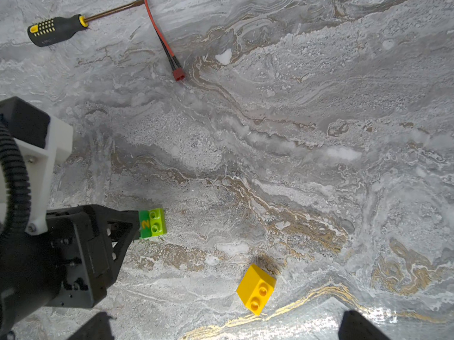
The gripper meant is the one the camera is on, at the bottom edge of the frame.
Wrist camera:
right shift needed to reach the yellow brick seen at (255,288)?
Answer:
yep
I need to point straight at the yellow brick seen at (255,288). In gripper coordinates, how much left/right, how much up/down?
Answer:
2.5 cm to the right; 10.1 cm down
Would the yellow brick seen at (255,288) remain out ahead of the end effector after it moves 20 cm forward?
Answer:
nope
